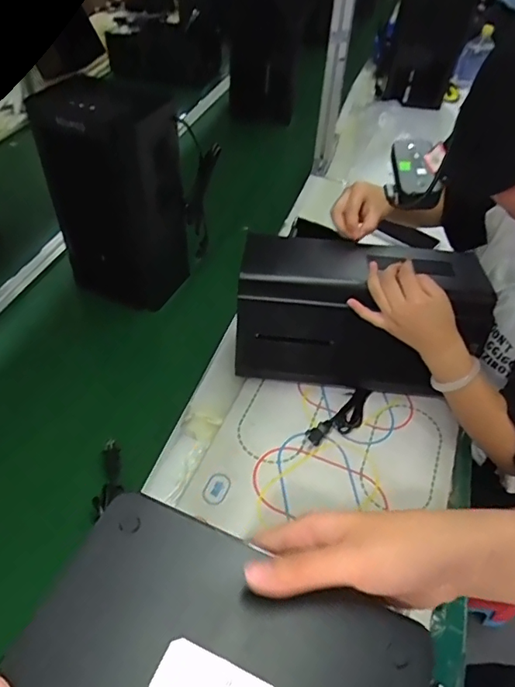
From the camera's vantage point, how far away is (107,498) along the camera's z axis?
0.654 metres

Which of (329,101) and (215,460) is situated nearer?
(215,460)

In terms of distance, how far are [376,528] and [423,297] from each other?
16.67 inches

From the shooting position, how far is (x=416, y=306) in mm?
637

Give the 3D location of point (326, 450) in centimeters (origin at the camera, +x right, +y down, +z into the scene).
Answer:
(10.0, 15.7, 73.4)

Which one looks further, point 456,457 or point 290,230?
point 290,230

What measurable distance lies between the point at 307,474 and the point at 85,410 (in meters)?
0.539

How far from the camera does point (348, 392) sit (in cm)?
80.0

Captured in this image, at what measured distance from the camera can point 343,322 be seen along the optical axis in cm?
69.5

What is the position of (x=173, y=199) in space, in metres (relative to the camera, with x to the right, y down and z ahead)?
(-0.148, -0.253, 0.882)

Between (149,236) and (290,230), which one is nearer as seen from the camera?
(149,236)

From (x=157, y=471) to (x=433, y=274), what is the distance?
1.587 feet

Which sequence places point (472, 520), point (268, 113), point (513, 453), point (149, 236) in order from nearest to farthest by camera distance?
point (472, 520) → point (513, 453) → point (149, 236) → point (268, 113)

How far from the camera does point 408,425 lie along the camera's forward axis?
75.9 cm

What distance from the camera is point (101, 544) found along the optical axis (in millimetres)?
283

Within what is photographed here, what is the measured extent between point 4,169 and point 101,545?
142.2 centimetres

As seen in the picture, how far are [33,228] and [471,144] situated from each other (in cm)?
126.1

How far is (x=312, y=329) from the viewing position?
0.716 metres

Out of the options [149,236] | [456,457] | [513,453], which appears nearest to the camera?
[513,453]

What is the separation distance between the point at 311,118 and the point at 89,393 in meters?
1.017

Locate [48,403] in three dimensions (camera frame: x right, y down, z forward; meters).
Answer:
(-0.426, 0.122, 1.022)

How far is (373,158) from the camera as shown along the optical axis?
1.337 meters

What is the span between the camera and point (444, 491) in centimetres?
70.3
